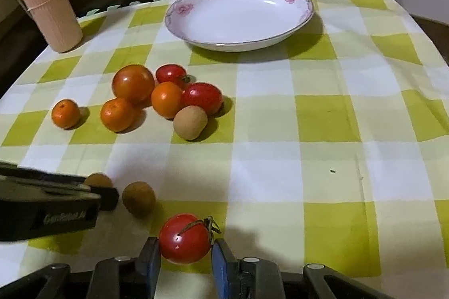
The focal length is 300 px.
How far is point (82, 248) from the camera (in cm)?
22.3
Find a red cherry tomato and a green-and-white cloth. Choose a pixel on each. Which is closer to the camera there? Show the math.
Red cherry tomato: at (184, 238), depth ~ 13.7 cm
Green-and-white cloth: at (342, 147), depth ~ 22.1 cm
Compare the depths: 13.7 < 22.1
Closer to the camera: red cherry tomato
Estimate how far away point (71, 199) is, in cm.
13.9
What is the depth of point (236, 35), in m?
0.33
